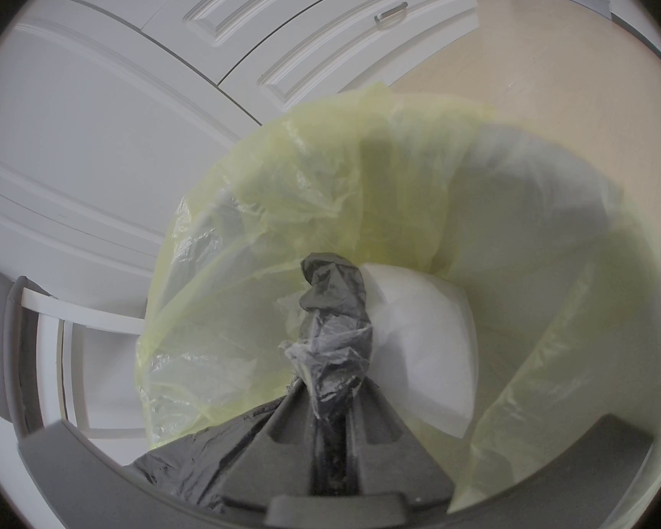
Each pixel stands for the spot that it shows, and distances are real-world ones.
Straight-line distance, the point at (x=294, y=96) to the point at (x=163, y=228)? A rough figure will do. About 0.41 m
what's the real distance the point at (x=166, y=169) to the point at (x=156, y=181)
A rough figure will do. About 0.03 m
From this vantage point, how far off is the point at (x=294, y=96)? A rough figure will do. About 0.32 m
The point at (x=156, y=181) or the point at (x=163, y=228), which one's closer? The point at (x=156, y=181)
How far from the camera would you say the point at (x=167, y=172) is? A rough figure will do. About 0.30 m
